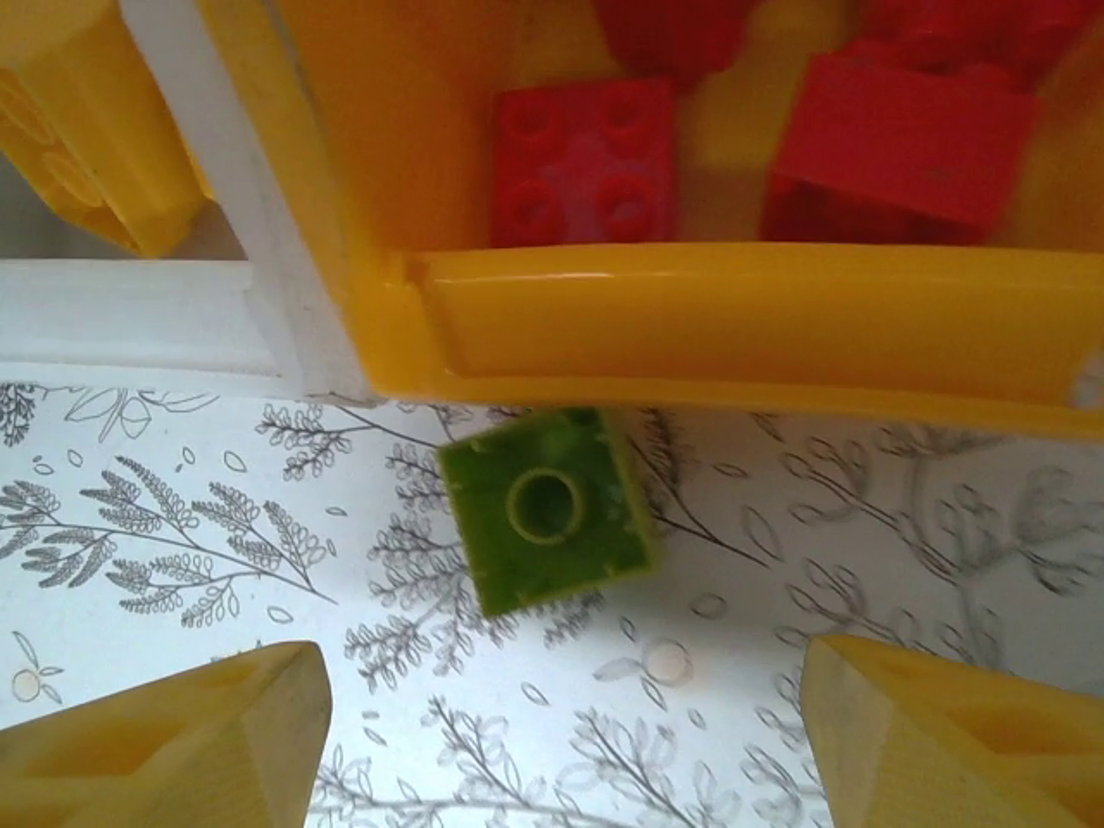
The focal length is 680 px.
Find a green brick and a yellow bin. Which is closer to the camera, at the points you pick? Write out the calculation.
Green brick: at (549, 508), depth ≈ 12.1 cm
Yellow bin: at (940, 335), depth ≈ 8.7 cm
Depths: 8.7 < 12.1
Closer: yellow bin
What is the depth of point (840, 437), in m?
0.126
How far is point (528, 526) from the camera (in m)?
0.118
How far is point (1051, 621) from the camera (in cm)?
11.6
